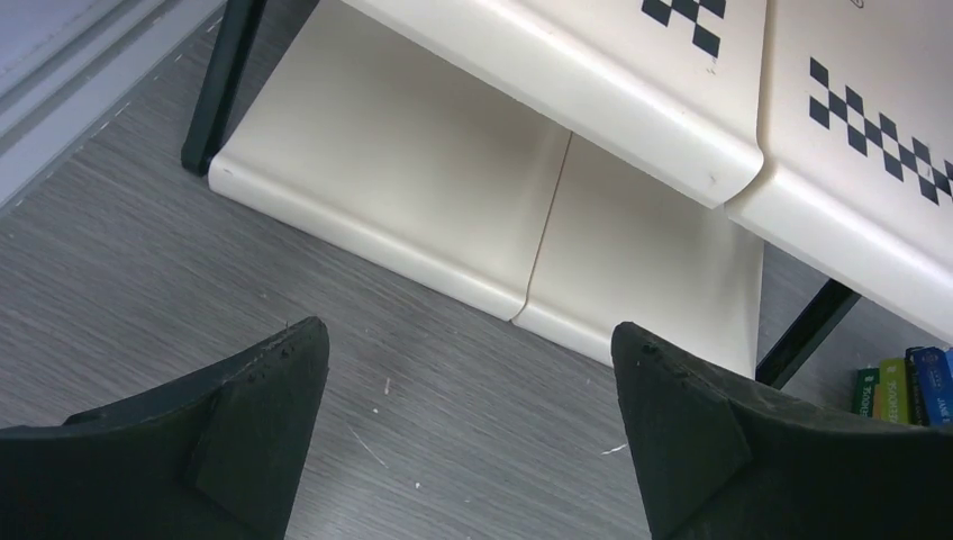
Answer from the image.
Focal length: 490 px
[request] How far laterally do the gripper fingers have to travel to be aligned with the black frame leg at <203, 137>?
[reply] Approximately 0.171 metres left.
[request] Distance of the black frame leg at <203, 137> from the lens?
[reply] Depth: 0.307 metres.
